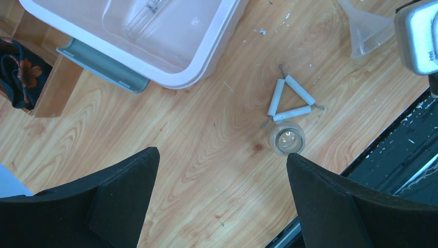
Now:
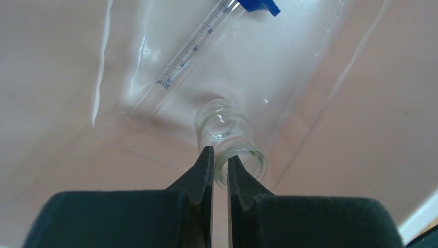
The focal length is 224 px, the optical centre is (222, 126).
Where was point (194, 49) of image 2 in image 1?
out of view
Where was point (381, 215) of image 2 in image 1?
on the gripper
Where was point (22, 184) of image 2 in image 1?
out of view
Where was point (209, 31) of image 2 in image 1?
out of view
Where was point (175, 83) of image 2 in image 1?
[160, 12]
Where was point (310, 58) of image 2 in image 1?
out of view
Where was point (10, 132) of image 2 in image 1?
out of view
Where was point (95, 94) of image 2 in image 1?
out of view
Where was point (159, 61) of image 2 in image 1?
out of view
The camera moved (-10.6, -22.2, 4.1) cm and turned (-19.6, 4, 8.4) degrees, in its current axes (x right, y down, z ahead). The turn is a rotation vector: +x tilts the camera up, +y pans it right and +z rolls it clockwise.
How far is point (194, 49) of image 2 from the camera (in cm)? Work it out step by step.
Same point in image 1: out of view, so can't triangulate
Estimated depth ≈ 20.4 cm
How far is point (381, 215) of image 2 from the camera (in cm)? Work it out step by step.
Same point in image 1: it moves with the camera, so can't triangulate
Estimated depth ≈ 3.2 cm
